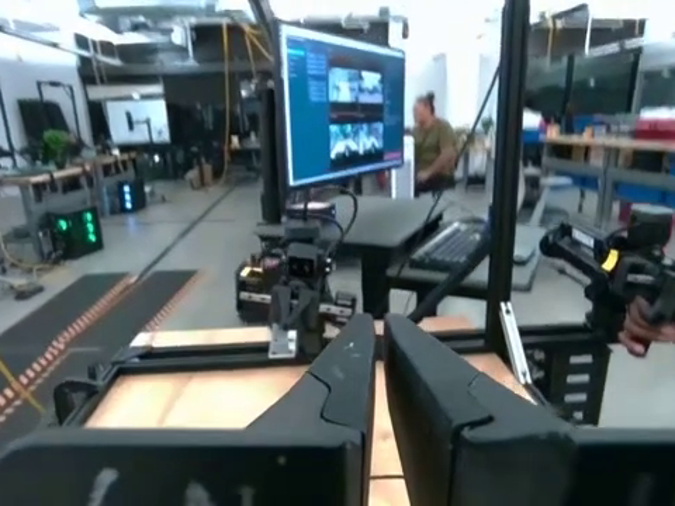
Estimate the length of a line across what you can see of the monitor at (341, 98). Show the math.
Real span ≈ 39.3 cm
Endpoints: (341, 37), (341, 177)
Span in the image = 177 − 37 = 140 px
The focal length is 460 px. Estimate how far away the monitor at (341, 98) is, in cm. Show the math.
Distance = focal length × real span / span in the image = 460 × 39.3 / 140 = 129.1 cm
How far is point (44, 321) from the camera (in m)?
3.12
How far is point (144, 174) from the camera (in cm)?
631.5
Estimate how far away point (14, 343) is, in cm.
279.9
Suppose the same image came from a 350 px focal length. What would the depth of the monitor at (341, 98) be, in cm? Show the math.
Distance = focal length × real span / span in the image = 350 × 39.3 / 140 = 98.2 cm
